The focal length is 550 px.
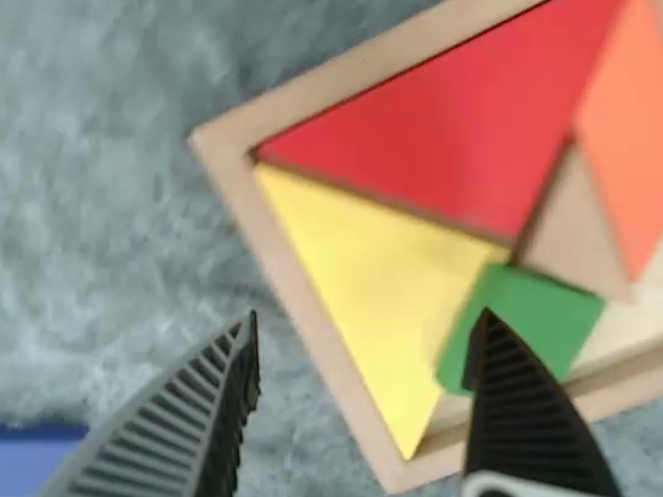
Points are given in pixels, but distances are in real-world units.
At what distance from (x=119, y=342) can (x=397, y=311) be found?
7.2 centimetres

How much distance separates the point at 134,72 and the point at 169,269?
0.047m

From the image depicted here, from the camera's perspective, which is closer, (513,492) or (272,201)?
(513,492)

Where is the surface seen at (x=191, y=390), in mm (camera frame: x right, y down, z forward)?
(-25, 25, 97)

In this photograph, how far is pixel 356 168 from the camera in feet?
0.407

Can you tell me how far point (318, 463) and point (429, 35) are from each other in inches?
4.57

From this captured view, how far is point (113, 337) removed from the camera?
14.1 centimetres

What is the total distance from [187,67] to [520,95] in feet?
0.237

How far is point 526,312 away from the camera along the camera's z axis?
13.7 centimetres

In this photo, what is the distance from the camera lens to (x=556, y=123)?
122 mm

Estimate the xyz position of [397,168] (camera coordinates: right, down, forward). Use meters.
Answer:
(0.015, -0.018, 0.124)

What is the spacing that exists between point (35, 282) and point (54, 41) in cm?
5.8

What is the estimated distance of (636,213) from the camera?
13.1 centimetres

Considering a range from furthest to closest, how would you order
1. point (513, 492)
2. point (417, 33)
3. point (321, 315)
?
point (321, 315), point (417, 33), point (513, 492)

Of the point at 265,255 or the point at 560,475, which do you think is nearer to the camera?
the point at 560,475

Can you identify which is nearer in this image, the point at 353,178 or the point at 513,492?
the point at 513,492

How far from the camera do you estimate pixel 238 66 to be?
0.403 feet

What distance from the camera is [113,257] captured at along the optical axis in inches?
5.33

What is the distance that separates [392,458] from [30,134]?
0.404 ft

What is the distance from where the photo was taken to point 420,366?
144 millimetres

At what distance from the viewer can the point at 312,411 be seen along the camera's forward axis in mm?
151

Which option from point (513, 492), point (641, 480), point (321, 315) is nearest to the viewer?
point (513, 492)

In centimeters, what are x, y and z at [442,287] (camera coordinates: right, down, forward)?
(2.7, 0.9, 13.5)
